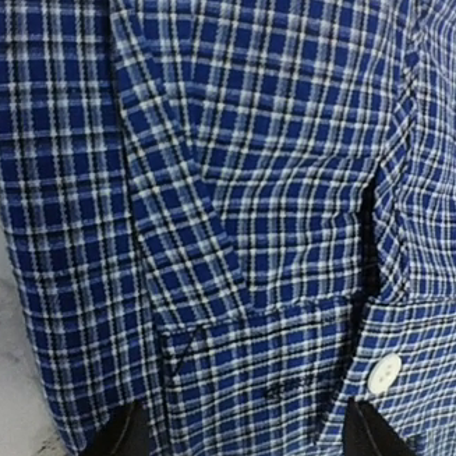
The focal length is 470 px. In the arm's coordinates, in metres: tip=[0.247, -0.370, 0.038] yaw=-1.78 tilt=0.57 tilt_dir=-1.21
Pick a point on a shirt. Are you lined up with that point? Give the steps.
Shirt: pixel (299, 92)
Going straight down, the gripper lands at: (216, 394)
Error right in the image ≈ 0.019 m
Error up in the image ≈ 0.071 m
Image right, in the arm's axes = (cos(yaw), sin(yaw)) = (cos(-1.78), sin(-1.78)) = (-0.208, -0.978)
Image up, in the arm's axes = (-sin(yaw), cos(yaw)) = (0.978, -0.208)
Move = error right × image right + error up × image up = 0.019 × (-0.208, -0.978) + 0.071 × (0.978, -0.208) = (0.065, -0.033) m
New position = tip + move = (0.247, -0.370) + (0.065, -0.033) = (0.312, -0.403) m
Distance to move = √(0.065² + (-0.033)²) = 0.073 m
Lined up (within 0.02 m)? 0.073 ≥ 0.02, so no
